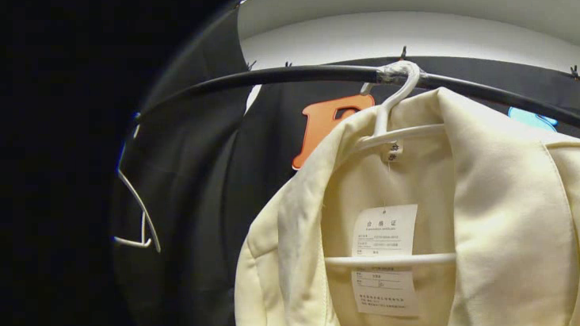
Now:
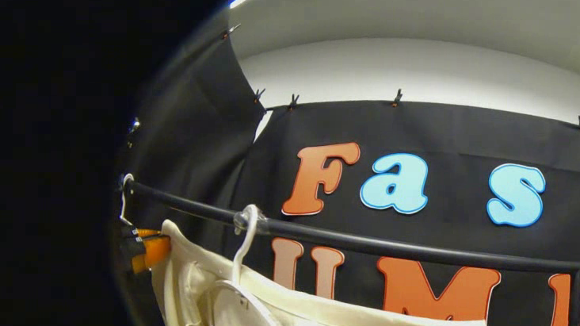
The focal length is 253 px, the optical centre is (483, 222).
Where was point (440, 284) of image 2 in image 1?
hidden
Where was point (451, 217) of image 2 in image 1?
hidden
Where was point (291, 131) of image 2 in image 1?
[287, 96]
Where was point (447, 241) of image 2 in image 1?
hidden
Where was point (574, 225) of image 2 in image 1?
out of view
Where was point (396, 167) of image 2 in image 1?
hidden
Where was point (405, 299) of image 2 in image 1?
hidden
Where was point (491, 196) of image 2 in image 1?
hidden
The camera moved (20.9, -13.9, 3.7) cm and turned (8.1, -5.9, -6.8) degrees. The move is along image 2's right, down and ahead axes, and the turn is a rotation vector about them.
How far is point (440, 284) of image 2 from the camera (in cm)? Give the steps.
In image 1: hidden, so can't triangulate
Estimated depth: about 72.9 cm
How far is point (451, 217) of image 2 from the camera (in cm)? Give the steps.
In image 1: hidden, so can't triangulate
Estimated depth: about 81.8 cm
